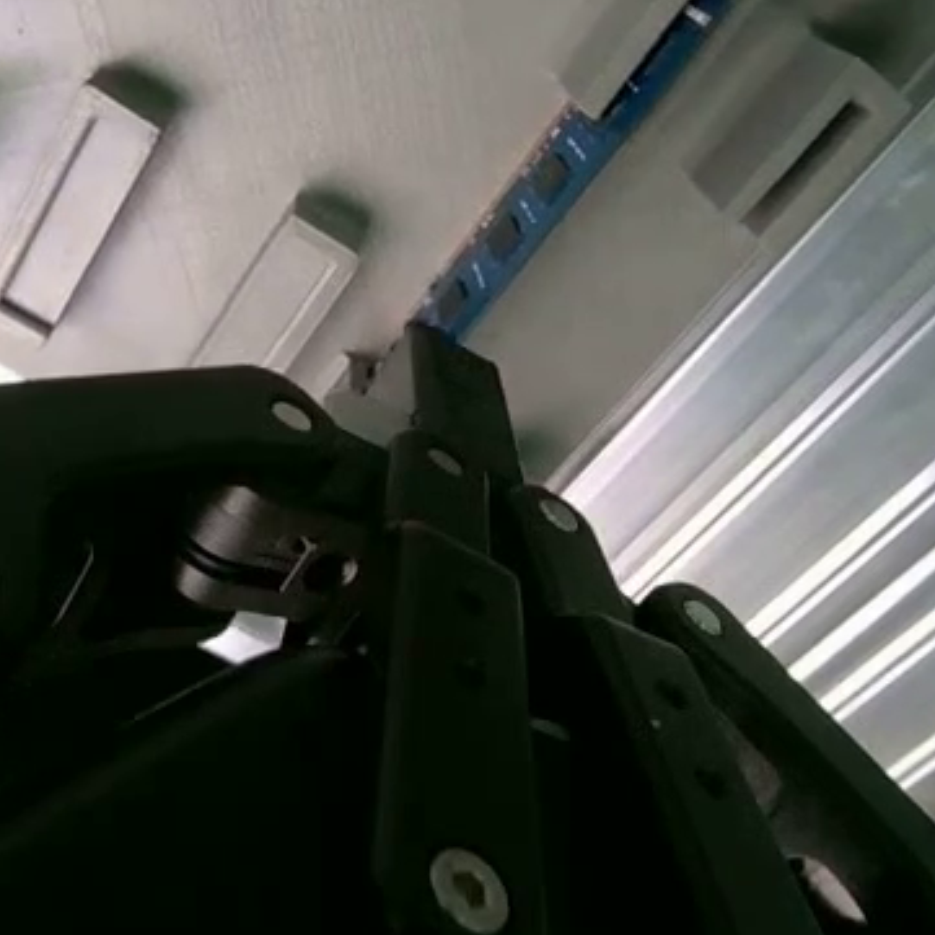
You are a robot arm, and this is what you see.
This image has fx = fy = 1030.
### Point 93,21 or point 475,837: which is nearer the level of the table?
point 93,21

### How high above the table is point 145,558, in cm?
12.8

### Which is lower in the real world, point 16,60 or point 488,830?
point 16,60

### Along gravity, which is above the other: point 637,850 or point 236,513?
point 637,850

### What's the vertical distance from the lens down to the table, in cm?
21.6

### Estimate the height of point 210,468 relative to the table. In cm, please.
12.6

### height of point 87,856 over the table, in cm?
17.5

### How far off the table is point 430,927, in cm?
17.7

